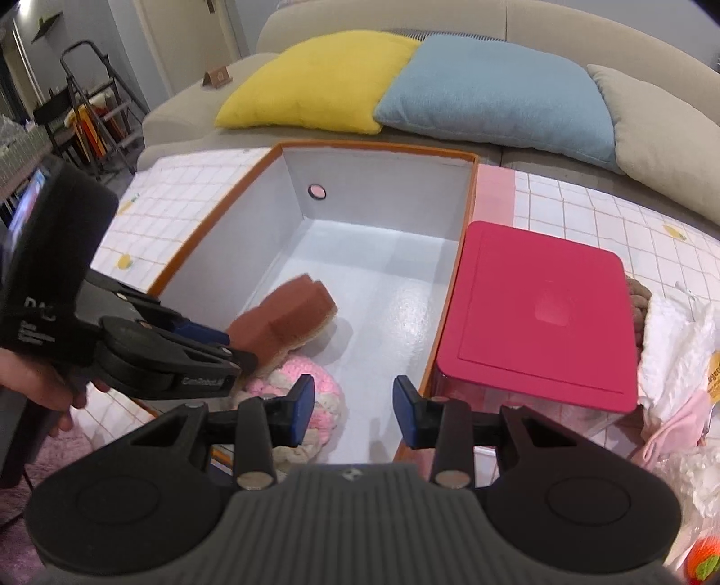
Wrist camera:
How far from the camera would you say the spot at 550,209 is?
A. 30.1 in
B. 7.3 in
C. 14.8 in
C
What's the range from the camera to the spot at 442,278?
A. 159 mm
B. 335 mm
B
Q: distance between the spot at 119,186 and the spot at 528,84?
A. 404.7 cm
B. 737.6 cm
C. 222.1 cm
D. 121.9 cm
C
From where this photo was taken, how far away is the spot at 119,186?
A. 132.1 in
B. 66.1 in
B
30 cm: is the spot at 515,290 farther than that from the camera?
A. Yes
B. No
B
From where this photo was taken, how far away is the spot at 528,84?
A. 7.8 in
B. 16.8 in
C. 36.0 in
B
